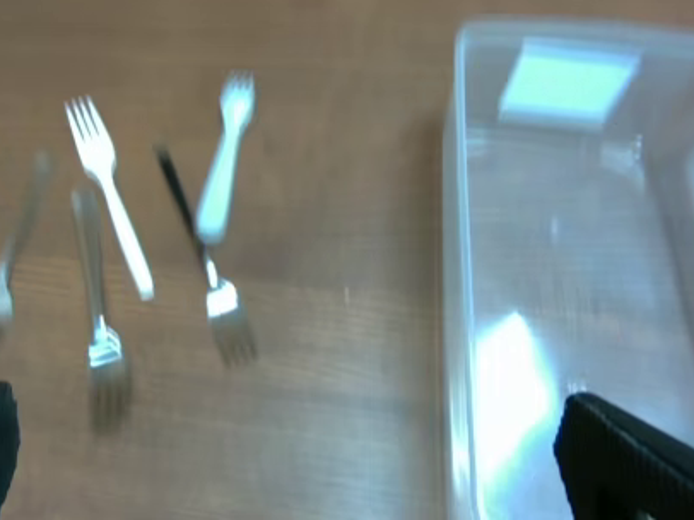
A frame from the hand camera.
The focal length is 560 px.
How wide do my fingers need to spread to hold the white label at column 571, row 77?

8.5 cm.

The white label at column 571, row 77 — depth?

39.9 cm.

